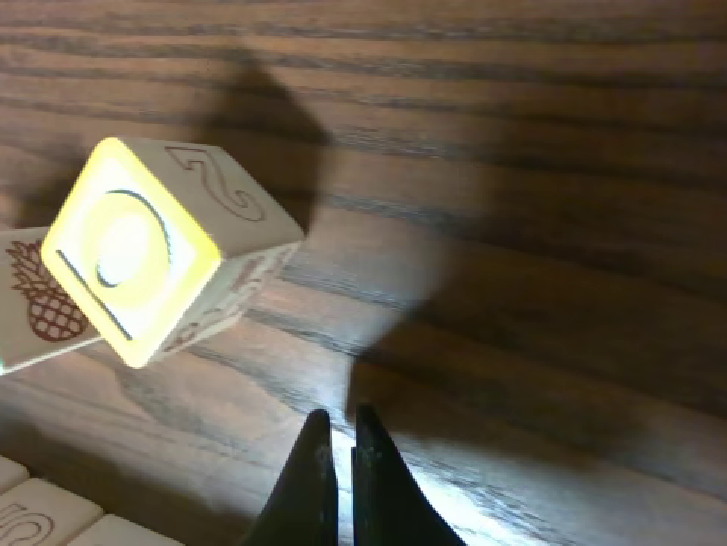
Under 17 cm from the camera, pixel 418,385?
yes
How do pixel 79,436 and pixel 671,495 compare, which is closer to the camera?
Pixel 671,495, I think.
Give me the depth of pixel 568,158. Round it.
Around 8 cm.
